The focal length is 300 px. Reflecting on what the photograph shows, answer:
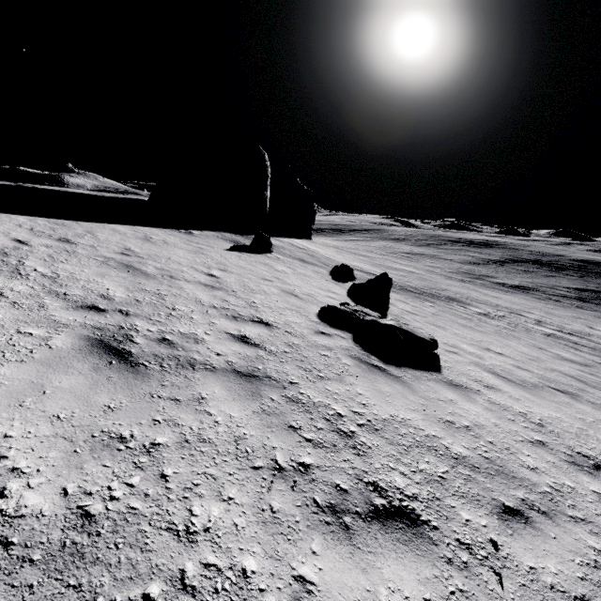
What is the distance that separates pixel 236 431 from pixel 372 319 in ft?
16.5

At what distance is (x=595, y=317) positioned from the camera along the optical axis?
74.4 ft

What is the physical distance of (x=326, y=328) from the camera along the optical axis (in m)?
6.92

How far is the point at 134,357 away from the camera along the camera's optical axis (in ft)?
12.2

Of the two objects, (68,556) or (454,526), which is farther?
(454,526)

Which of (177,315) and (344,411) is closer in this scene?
(344,411)

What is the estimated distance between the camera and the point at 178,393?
10.8ft

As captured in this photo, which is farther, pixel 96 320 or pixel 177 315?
pixel 177 315

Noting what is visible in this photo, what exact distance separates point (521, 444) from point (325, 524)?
3.71m

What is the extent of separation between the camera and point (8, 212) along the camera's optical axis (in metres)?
8.88

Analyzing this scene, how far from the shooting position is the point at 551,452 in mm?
4457

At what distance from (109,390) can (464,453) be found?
13.6ft

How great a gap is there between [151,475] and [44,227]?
9301mm

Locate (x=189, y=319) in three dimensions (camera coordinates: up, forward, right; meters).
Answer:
(-0.34, 5.27, -1.95)

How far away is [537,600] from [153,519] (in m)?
2.83

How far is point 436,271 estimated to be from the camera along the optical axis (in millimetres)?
32000

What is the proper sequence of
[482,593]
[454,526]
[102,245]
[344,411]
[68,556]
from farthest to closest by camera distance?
[102,245], [344,411], [454,526], [482,593], [68,556]

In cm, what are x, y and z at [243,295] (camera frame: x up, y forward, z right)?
(13, 761, -144)

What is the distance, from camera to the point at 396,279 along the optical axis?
23.0 m

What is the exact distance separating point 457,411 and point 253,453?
3.61 meters

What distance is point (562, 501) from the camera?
339cm

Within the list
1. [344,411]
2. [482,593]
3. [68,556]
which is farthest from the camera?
[344,411]

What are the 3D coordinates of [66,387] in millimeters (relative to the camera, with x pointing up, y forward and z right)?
(-843, 2916, -2274)
